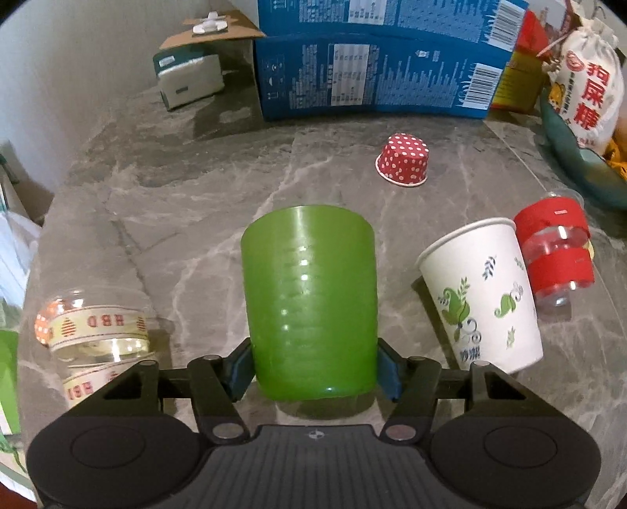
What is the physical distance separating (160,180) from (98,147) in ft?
0.576

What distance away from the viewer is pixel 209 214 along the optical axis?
0.222 m

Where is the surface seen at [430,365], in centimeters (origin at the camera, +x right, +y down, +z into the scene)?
(4.2, 3.1, 9.5)

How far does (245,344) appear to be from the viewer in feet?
0.432

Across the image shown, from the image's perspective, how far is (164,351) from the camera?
0.169 m

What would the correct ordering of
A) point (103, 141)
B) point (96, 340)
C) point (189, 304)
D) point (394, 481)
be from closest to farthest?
point (394, 481) → point (96, 340) → point (189, 304) → point (103, 141)

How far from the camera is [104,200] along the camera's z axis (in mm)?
237

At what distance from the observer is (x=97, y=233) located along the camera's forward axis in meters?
0.216

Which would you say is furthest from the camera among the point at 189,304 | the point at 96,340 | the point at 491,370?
the point at 189,304

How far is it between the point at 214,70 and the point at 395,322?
37.0cm

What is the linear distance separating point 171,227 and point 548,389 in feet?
1.051

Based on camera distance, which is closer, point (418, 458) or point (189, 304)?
point (418, 458)

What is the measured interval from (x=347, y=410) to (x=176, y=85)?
0.402 metres

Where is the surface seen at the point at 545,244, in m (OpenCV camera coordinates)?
(0.164, -0.024, 0.157)

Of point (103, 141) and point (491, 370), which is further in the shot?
point (103, 141)

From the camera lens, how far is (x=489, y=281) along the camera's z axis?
0.128 m

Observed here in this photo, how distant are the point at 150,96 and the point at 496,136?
0.516m

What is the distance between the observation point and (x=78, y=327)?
0.108 metres

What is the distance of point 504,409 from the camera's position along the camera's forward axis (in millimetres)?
60

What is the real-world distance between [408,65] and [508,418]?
326 mm

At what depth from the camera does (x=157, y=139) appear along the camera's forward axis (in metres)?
0.280

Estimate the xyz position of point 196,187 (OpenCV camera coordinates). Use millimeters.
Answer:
(-103, -81, 237)

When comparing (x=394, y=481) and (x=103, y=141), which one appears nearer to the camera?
(x=394, y=481)
